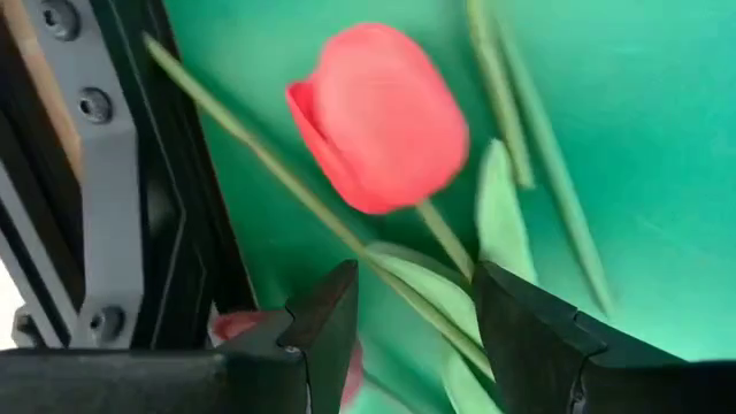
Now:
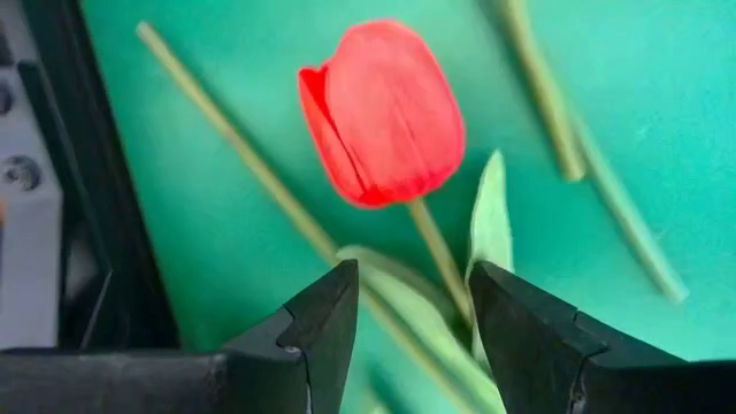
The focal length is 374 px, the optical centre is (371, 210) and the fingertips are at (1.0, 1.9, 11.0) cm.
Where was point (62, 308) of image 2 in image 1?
[146, 242]
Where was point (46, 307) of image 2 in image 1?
[131, 242]
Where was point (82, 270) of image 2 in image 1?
[160, 207]
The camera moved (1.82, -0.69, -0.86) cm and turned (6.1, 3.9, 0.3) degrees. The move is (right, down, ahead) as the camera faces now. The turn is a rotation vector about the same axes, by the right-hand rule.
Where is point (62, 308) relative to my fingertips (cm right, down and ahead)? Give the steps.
Match in image 1: (146, 242)
Lens distortion: small
With the camera's turn undone = (146, 242) rotated by (-6.1, -3.9, -0.3) degrees = (106, 286)
Disparity in x = 106 - 62 = 44 px
Pixels from centre = 106 - 371 = -265 px
Depth = (focal length × move right - pixels from centre × move ahead) / disparity = (374 × 1.82 - (-265) × (-0.86)) / 44 = (680.68 - 227.9) / 44 = 452.78 / 44 = 10.3 cm
Right of the camera = (x - centre x) × depth / focal length = (62 - 371) × 10.3 / 374 = -8.5 cm
Down from the camera = (y - centre y) × depth / focal length = (308 - 210) × 10.3 / 374 = 2.7 cm
Offset = (right, down, depth) - fingertips = (-8.5, 2.7, 10.3) - (1.0, 1.9, 11.0) = (-9.5, 0.8, -0.7) cm
Between the fingers? no
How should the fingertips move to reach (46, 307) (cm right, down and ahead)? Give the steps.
Match in image 1: (131, 242)
Lens distortion: small
With the camera's turn undone = (131, 242) rotated by (-6.1, -3.9, -0.3) degrees = (89, 287)
Disparity in x = 89 - 46 = 43 px
Pixels from centre = 89 - 371 = -282 px
Depth = (focal length × move right - pixels from centre × move ahead) / disparity = (374 × 1.82 - (-282) × (-0.86)) / 43 = (680.68 - 242.52) / 43 = 438.16 / 43 = 10.2 cm
Right of the camera = (x - centre x) × depth / focal length = (46 - 371) × 10.2 / 374 = -8.9 cm
Down from the camera = (y - centre y) × depth / focal length = (307 - 210) × 10.2 / 374 = 2.6 cm
Offset = (right, down, depth) - fingertips = (-8.9, 2.6, 10.2) - (1.0, 1.9, 11.0) = (-9.9, 0.7, -0.8) cm
Between the fingers? no
